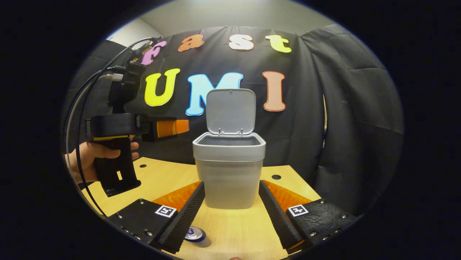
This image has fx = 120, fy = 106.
Confirm or deny: the lid near (230, 110) is wider than 7.8 cm.
A: Yes B: No
A: Yes
What depth would a depth sensor at the camera report for the bin near (229, 173)?
A: 28.1 cm B: 6.0 cm C: 60.8 cm D: 13.0 cm
A: 28.1 cm
Looking at this photo, what's the depth of the lid near (230, 110)?
A: 21.2 cm B: 43.1 cm
B: 43.1 cm
